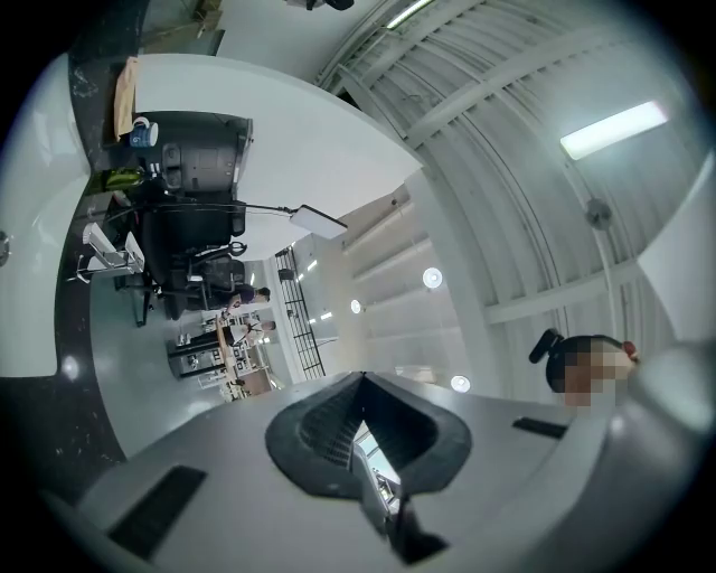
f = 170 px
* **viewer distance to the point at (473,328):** 1.24 meters
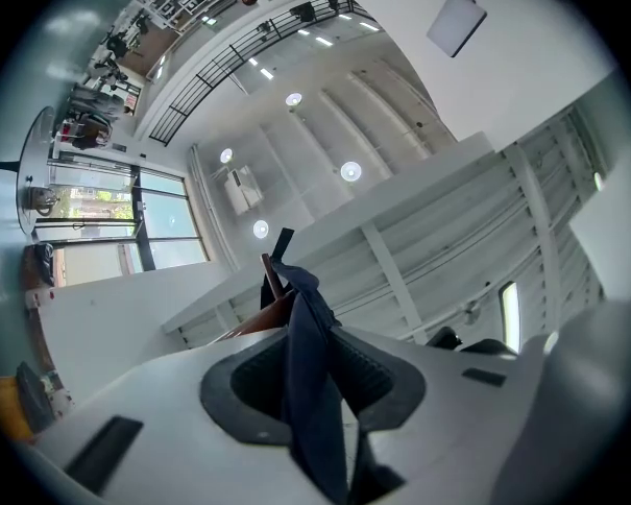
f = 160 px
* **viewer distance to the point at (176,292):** 2.68 meters
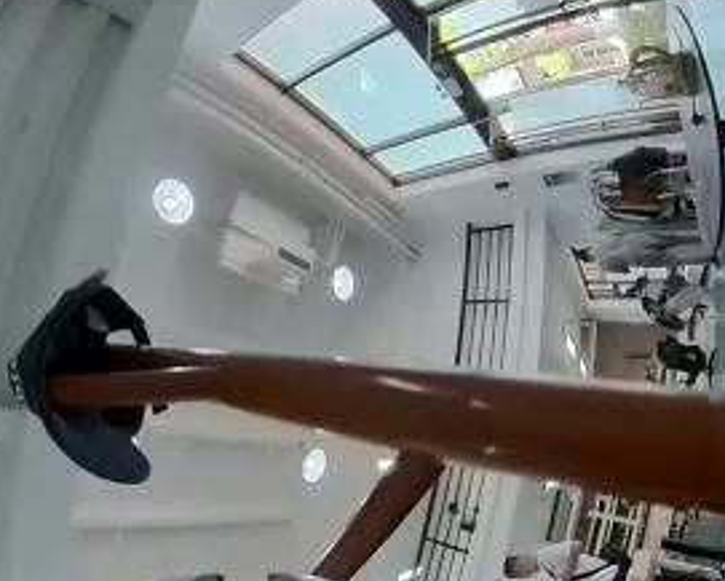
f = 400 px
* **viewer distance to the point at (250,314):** 5.45 meters
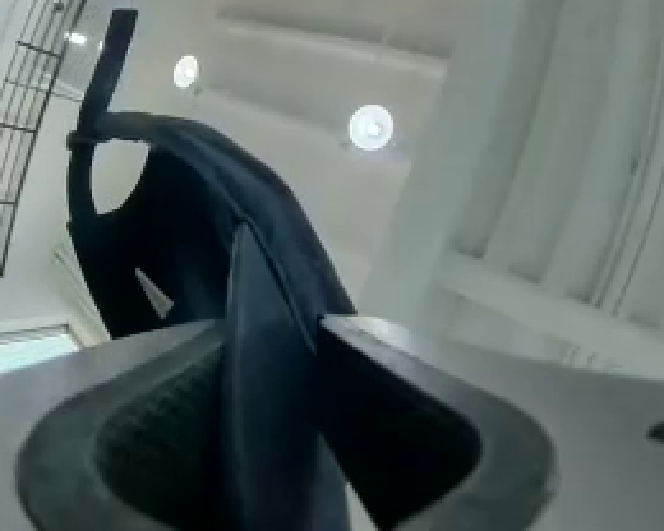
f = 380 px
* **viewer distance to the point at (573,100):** 1.30 meters
